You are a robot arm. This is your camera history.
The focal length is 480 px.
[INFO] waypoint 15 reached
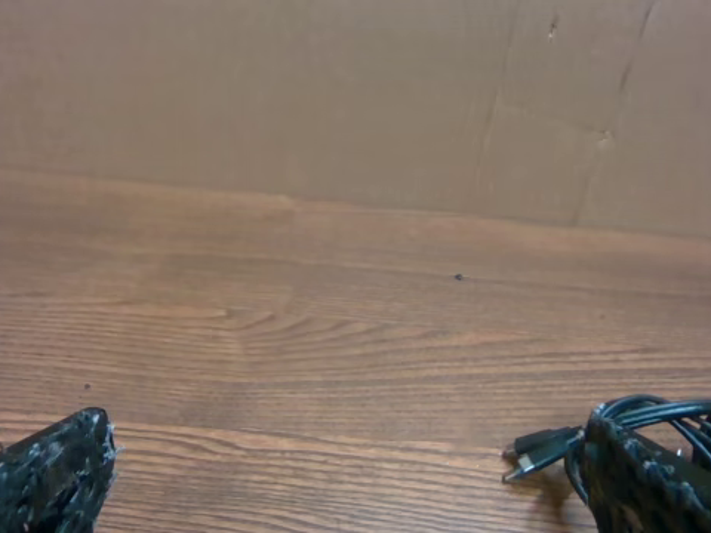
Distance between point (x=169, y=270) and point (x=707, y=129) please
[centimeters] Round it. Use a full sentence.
The real-world distance between point (x=169, y=270) and point (x=707, y=129) is approximately 64cm.
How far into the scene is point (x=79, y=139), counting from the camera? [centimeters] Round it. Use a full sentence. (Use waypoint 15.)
Judging by eye, point (x=79, y=139) is 59cm from the camera.
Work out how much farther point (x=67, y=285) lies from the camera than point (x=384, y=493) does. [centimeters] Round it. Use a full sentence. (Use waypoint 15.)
From the camera, point (x=67, y=285) is more distant than point (x=384, y=493) by 14cm.
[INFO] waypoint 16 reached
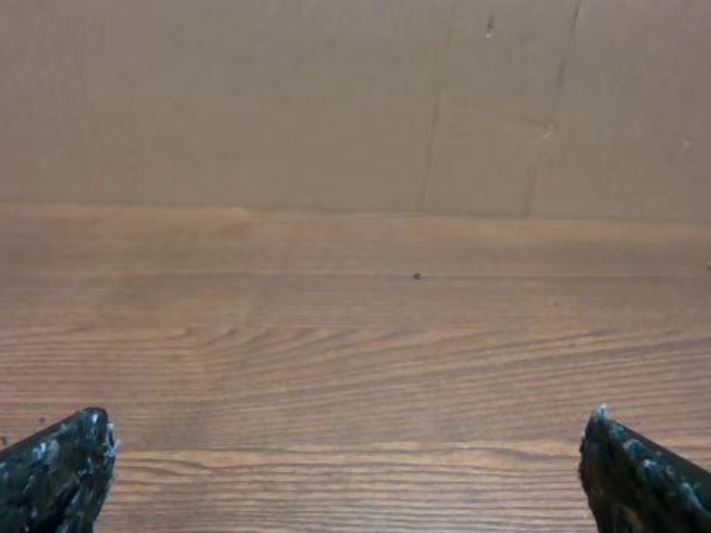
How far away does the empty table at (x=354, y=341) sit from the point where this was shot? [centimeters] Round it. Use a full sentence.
The camera depth at the empty table at (x=354, y=341) is 40cm.
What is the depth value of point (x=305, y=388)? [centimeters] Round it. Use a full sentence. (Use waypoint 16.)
The z-distance from the camera to point (x=305, y=388) is 34cm.
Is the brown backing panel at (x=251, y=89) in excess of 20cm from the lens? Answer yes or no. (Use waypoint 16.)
yes
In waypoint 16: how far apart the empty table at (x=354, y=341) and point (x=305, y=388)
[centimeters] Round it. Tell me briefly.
Straight-line distance, the empty table at (x=354, y=341) to point (x=305, y=388): 7cm.
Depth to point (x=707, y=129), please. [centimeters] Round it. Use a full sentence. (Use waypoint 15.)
The z-distance from the camera to point (x=707, y=129) is 58cm.
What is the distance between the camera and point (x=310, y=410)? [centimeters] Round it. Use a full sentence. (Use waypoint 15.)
Point (x=310, y=410) lies at roughly 32cm from the camera.
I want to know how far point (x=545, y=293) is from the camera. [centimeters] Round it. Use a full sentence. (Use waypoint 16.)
Point (x=545, y=293) has a depth from the camera of 48cm.
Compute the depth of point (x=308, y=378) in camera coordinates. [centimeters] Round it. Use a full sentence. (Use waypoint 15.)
From where the picture was taken, point (x=308, y=378) is about 34cm away.
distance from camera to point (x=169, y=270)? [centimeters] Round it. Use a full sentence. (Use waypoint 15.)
The distance from the camera to point (x=169, y=270) comes out to 44cm.
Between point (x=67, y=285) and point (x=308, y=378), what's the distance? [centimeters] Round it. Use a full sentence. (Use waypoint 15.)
Measured in 3D, the distance from point (x=67, y=285) to point (x=308, y=378) is 23cm.
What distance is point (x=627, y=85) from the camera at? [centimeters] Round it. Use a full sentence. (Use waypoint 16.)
The depth of point (x=627, y=85) is 59cm.
